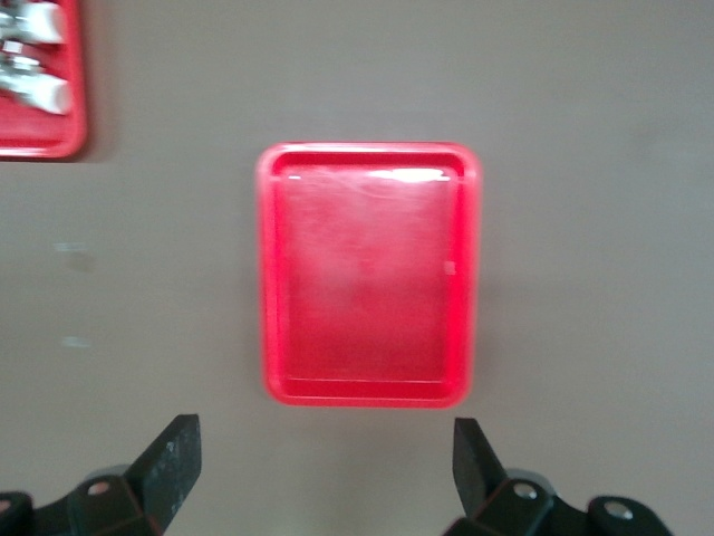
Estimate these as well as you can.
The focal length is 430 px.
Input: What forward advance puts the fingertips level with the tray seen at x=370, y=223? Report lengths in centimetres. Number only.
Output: 40
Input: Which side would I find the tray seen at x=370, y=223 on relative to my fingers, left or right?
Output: right
